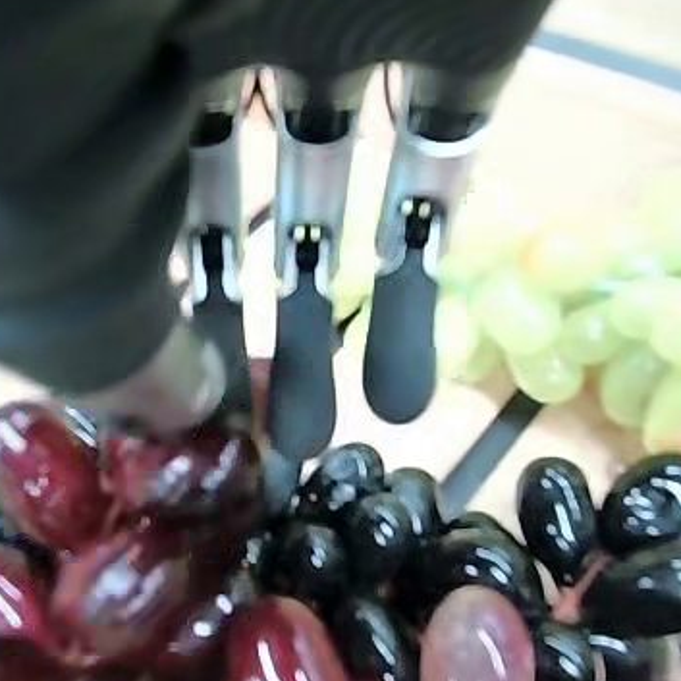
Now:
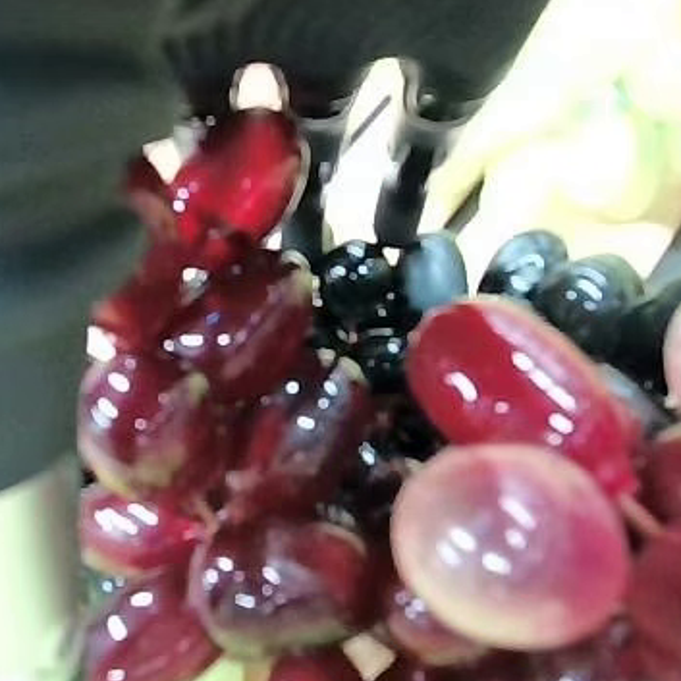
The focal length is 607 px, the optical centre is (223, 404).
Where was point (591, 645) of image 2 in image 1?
out of view
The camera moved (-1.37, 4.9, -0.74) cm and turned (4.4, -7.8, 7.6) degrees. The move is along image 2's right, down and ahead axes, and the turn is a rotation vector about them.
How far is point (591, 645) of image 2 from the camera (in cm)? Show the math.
Match in image 1: out of view, so can't triangulate
Estimated depth: about 8.4 cm
